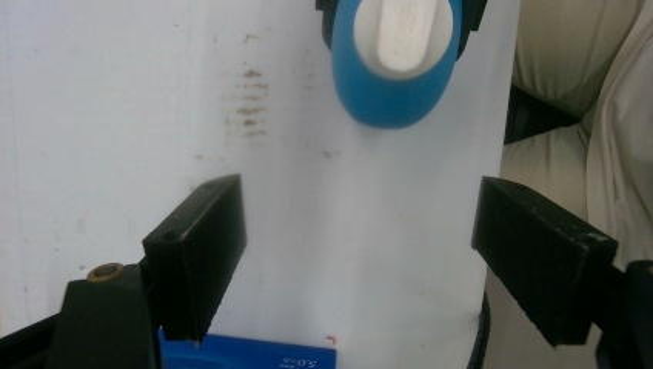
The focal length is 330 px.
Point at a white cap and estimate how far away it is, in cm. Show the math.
Position in the image: (402, 26)
Edge pixels: (354, 39), (448, 39)
Size in the image = 448 - 354 = 94 px
True size ≈ 3.0 cm
Depth = focal length * true size / size in the image = 330 * 3.0 / 94 = 10.5 cm
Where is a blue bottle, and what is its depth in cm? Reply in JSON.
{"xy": [388, 100], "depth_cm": 12.9}
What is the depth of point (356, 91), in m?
0.135
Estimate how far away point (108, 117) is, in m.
0.323
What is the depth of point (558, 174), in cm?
42.9
